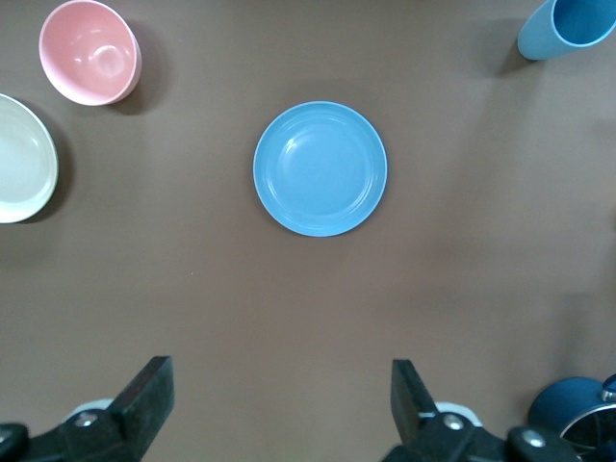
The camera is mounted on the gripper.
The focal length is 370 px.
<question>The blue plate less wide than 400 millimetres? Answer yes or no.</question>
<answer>yes</answer>
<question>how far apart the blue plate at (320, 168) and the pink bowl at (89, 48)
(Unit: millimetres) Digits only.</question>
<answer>383</answer>
